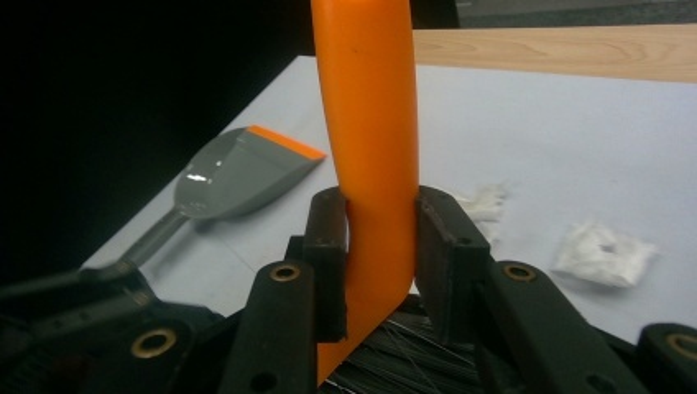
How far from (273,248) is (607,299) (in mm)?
261

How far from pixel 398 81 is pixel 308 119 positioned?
38.5 centimetres

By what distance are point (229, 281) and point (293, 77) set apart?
33.7 centimetres

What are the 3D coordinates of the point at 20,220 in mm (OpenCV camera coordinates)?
(-436, 32, 472)

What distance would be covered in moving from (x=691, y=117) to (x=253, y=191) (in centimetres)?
38.5

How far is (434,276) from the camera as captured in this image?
3.28 inches

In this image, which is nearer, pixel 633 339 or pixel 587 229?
pixel 633 339

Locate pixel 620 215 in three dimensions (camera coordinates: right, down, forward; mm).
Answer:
(170, 12, 220)

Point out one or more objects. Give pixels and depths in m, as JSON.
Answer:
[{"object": "orange hand brush", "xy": [369, 123], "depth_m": 0.085}, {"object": "grey dustpan", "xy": [237, 173], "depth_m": 0.455}]

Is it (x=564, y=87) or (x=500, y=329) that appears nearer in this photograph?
(x=500, y=329)

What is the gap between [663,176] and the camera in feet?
0.732

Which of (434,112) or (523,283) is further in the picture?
(434,112)

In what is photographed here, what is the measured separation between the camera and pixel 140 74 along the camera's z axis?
1.756 feet

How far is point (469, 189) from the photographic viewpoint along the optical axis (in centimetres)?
28.3

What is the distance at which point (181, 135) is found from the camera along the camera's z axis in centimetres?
59.2

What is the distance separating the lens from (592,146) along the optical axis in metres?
0.257

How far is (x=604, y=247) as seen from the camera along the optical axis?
20.4cm

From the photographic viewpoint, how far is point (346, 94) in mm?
84
